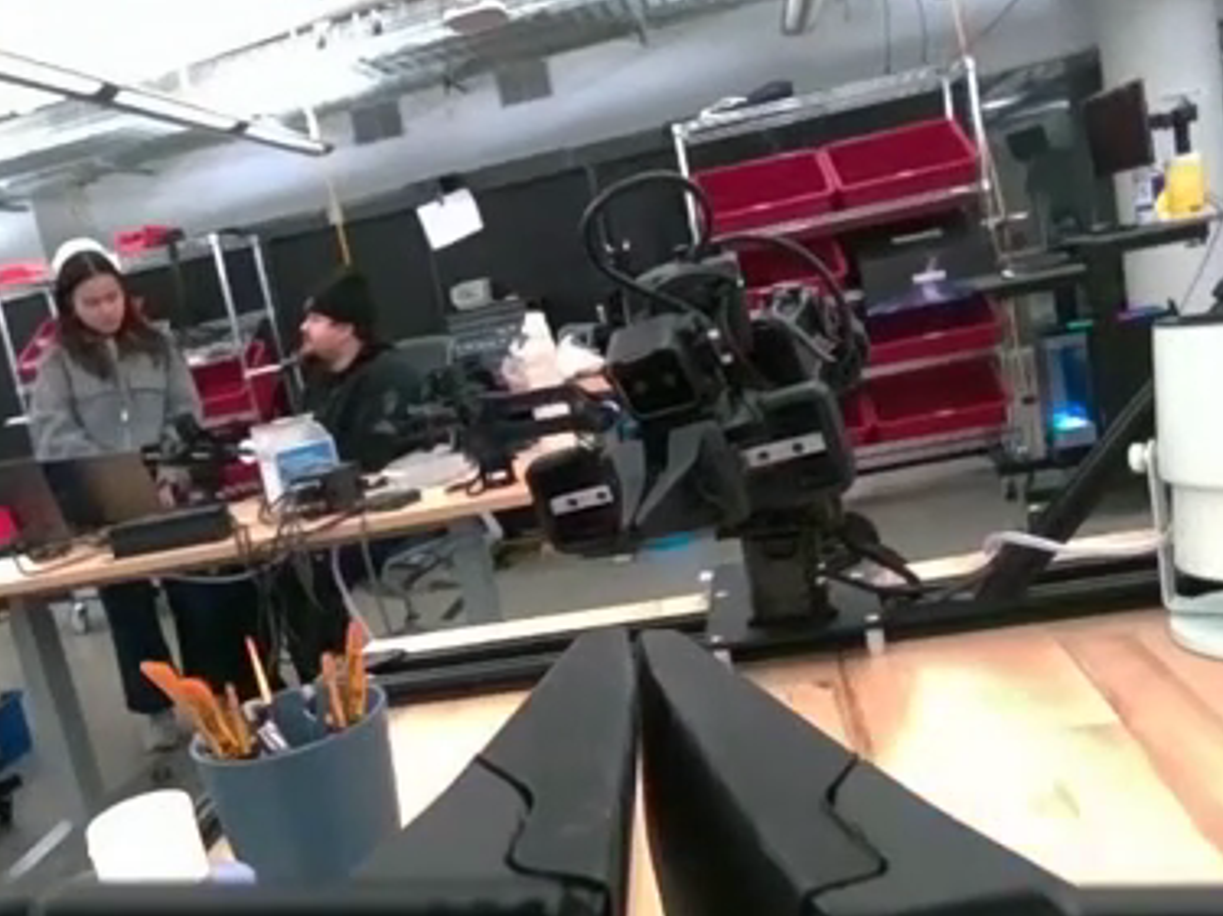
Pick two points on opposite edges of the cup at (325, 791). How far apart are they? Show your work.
True span ≈ 7.2 cm
Opposite edges: (223, 820), (393, 773)
Span in pixels = √((393 - 223)² + (820 - 773)²) = 176 px
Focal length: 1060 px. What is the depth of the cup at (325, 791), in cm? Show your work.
Depth = focal length × true span / span in pixels = 1060 × 7.2 / 176 = 43.4 cm
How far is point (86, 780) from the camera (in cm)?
283.4
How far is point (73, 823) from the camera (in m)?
2.808
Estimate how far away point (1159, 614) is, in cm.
68.7
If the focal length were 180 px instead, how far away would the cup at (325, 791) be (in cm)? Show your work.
Depth = focal length × true span / span in pixels = 180 × 7.2 / 176 = 7.4 cm
